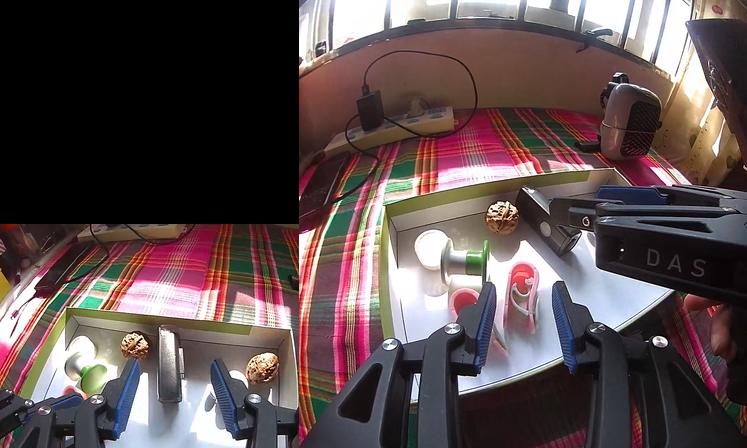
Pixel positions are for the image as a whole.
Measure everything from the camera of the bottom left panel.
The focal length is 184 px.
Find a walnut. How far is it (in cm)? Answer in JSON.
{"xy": [135, 346], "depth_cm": 16.2}
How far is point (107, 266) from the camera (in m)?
0.297
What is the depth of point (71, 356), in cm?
15.0
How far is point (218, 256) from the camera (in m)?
0.272
